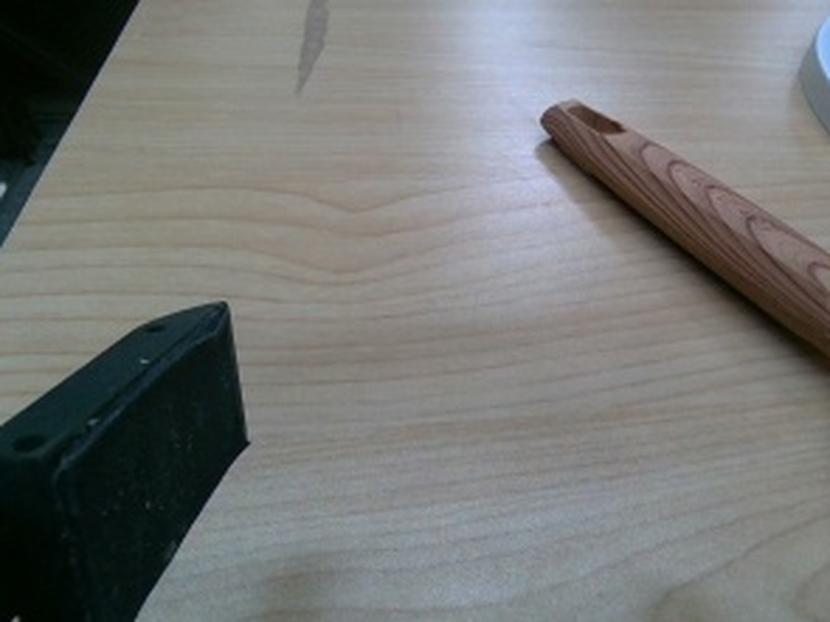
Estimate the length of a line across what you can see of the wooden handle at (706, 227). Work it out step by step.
Real size ~ 1.9 cm
Edges: (689, 250), (733, 192)
Size in the image = sqrt((733 - 689)**2 + (250 - 192)**2) = 73 px
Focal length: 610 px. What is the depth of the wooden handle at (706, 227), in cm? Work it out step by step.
Distance = focal length * real size / size in the image = 610 * 1.9 / 73 = 15.9 cm
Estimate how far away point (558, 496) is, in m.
0.123
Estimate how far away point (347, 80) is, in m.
0.224
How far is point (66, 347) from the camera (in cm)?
13.8
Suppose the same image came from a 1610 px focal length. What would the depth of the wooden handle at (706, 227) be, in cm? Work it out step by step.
Distance = focal length * real size / size in the image = 1610 * 1.9 / 73 = 41.9 cm
